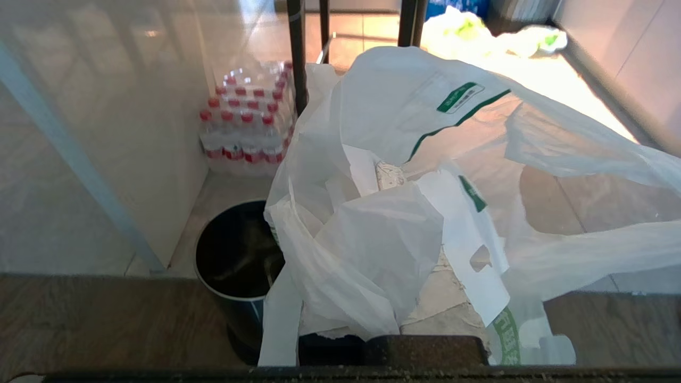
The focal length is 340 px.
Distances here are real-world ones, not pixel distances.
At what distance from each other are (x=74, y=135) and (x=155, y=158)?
23.4cm

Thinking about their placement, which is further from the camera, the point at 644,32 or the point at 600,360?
the point at 644,32

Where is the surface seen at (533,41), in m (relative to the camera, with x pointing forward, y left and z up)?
(1.667, -0.947, 0.749)

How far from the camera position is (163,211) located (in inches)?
33.41

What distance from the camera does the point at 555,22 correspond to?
1.783 m

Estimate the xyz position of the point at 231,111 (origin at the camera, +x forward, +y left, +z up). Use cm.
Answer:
(99.7, 31.5, 23.8)

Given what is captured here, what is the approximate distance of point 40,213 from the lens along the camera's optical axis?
0.993 meters

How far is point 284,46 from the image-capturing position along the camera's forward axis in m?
1.754

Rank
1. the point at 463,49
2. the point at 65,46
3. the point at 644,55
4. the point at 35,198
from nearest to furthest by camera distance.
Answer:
the point at 65,46, the point at 35,198, the point at 644,55, the point at 463,49

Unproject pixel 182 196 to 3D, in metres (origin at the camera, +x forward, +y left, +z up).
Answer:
(0.940, 0.431, -0.005)

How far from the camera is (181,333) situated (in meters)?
0.765

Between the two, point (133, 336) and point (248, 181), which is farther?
point (248, 181)

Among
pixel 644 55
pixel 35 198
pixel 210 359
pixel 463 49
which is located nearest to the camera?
pixel 210 359

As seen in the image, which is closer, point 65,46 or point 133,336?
point 65,46

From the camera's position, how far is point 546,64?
1676 millimetres

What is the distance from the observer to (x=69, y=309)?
798mm

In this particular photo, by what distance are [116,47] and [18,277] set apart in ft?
2.099

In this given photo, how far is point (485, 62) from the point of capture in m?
1.654

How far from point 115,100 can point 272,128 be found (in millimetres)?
396

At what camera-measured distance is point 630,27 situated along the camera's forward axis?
1.355 meters

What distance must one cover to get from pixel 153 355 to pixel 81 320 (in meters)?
0.204

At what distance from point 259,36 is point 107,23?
1.304m

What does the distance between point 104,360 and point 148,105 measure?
0.560 meters
